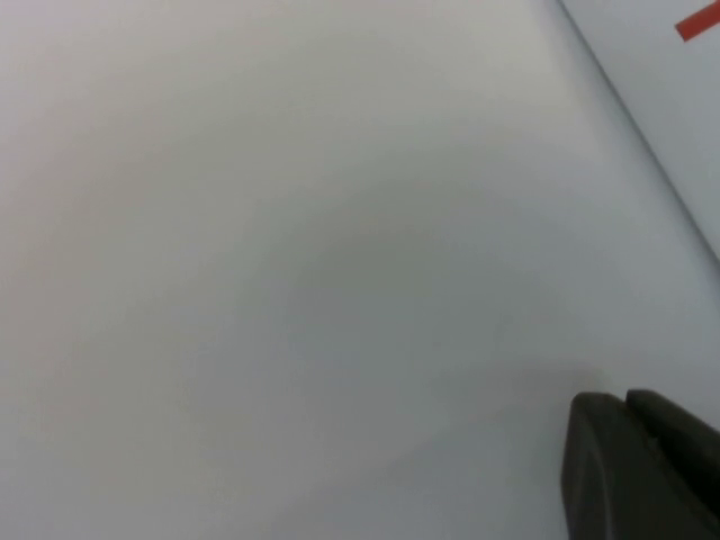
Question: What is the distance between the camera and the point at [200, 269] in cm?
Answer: approximately 15.8 centimeters

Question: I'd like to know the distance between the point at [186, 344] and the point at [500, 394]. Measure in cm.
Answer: approximately 7.1 centimeters

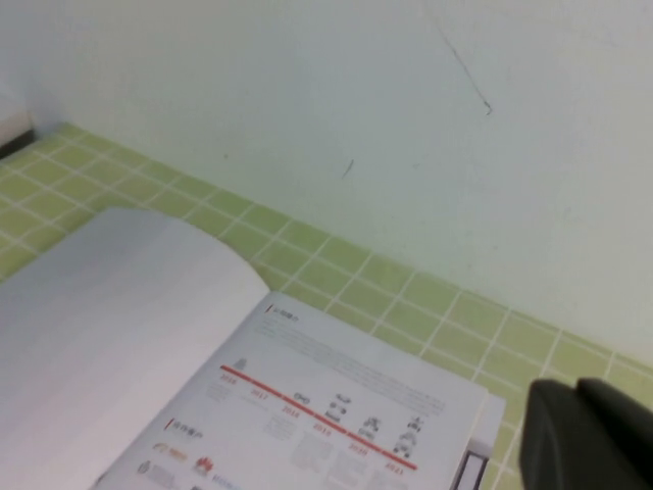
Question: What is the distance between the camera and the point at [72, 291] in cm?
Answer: approximately 55.4 centimeters

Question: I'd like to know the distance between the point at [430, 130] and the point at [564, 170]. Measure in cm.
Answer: approximately 11.1 centimeters

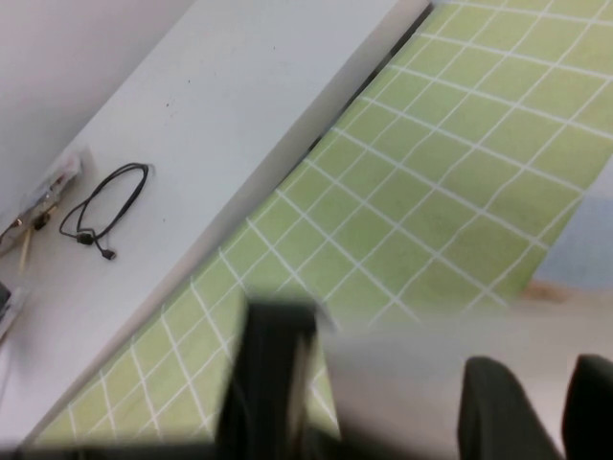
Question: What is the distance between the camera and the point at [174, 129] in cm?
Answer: approximately 84.1 centimeters

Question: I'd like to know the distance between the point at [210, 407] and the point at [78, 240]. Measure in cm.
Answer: approximately 46.8 centimeters

